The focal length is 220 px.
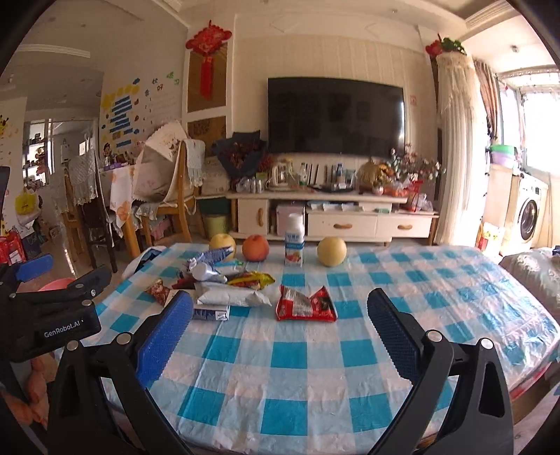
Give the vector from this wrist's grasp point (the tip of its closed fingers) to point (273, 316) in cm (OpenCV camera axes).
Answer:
(-1.6, 13.4, 27.9)

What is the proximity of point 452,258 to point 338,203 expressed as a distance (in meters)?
1.210

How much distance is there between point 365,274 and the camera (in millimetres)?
544

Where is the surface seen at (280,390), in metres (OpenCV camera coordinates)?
(-0.001, 0.227, 0.247)

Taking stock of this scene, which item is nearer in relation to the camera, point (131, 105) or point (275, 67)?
point (275, 67)

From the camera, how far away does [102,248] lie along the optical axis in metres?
1.683

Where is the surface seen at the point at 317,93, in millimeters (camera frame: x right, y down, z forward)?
(320, -1222, 1608)

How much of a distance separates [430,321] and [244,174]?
169.0cm

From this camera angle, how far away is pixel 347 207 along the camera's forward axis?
169.6 cm

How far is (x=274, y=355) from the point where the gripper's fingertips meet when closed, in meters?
0.249

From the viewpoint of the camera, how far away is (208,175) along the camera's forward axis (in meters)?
1.848

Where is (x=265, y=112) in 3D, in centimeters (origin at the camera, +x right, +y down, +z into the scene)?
(-14.7, -109.4, 176.3)

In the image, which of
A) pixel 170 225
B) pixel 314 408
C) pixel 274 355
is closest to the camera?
pixel 314 408

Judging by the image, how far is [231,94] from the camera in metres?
1.707

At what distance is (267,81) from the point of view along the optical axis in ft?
5.431

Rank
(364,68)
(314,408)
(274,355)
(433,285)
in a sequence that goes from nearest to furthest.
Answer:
(314,408) < (274,355) < (433,285) < (364,68)

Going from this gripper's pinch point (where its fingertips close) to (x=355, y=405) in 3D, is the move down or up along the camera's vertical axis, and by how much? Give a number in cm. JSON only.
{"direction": "down", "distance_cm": 20.1}

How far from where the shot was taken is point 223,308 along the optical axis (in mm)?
376

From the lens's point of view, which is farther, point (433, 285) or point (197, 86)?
point (197, 86)

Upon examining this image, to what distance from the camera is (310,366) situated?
0.288 meters

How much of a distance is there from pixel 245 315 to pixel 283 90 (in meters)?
1.877

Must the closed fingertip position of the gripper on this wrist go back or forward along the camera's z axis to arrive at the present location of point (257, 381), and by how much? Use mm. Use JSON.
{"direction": "forward", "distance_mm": 133}

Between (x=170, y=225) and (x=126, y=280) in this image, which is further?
(x=170, y=225)

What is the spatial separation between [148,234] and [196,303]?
1643 millimetres

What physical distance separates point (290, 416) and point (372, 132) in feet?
6.669

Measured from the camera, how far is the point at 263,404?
0.733 ft

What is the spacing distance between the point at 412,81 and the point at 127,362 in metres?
2.506
